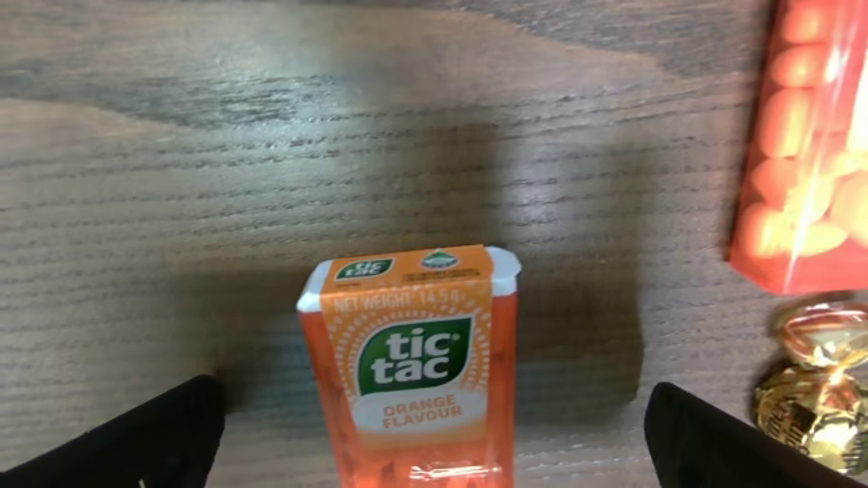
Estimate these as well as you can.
Is moving up or moving down in the wrist cam view what aims the gripper at the orange box seen at (x=412, y=366)?
Answer:
Up.
